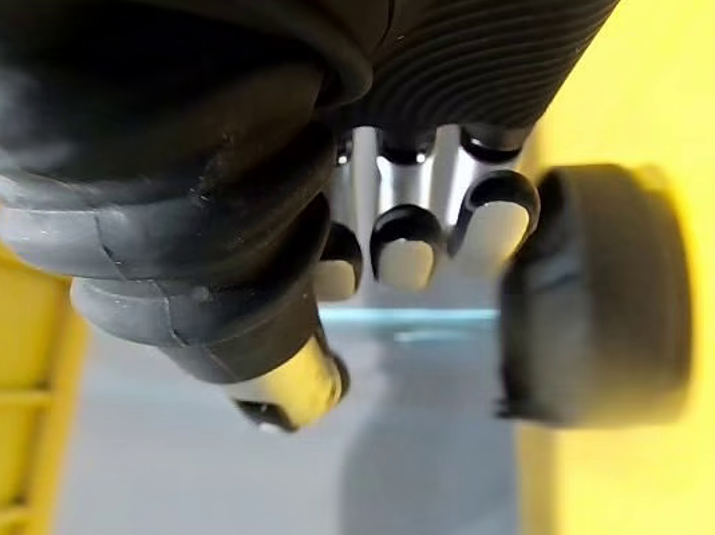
How far from the camera would you say the point at (256,300) is?
A) 0.07 metres
B) 0.12 metres
Answer: A
quick check: the point at (99,274) or the point at (267,412) closer to cam?
A) the point at (267,412)
B) the point at (99,274)
Answer: B
whether the point at (316,387) is farther from the viewer than the point at (85,249)
A) Yes
B) No
Answer: A
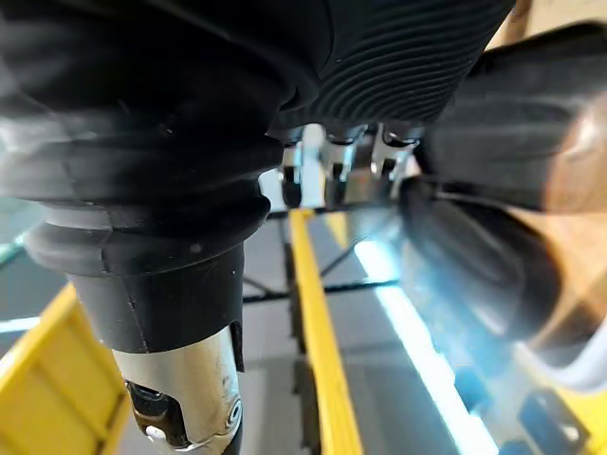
How far from the camera would you say the point at (262,145) is?
A) 0.04 metres
B) 0.07 metres
Answer: B
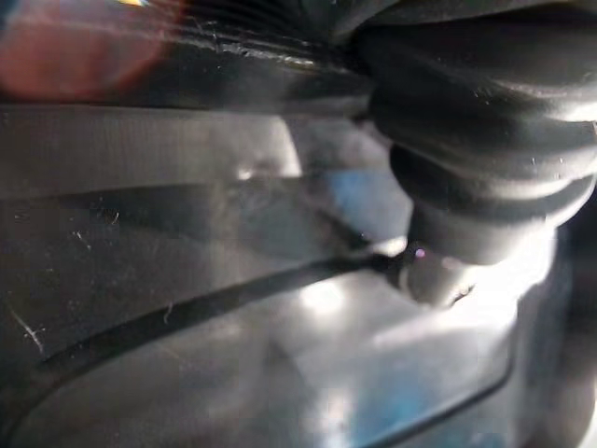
How far from the camera would you say the point at (209,19) is?
A) 0.07 metres
B) 0.49 metres
C) 0.26 metres
D) 0.14 metres
Answer: A
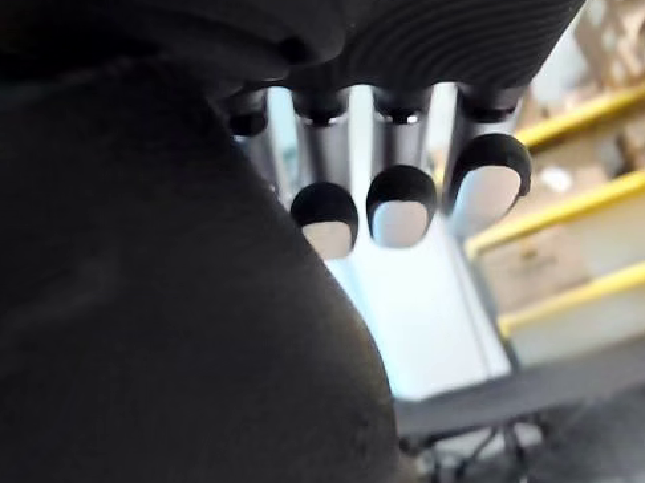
How far from the camera would you say the point at (254,366) is?
A) 0.16 metres
B) 0.30 metres
C) 0.08 metres
D) 0.60 metres
Answer: C
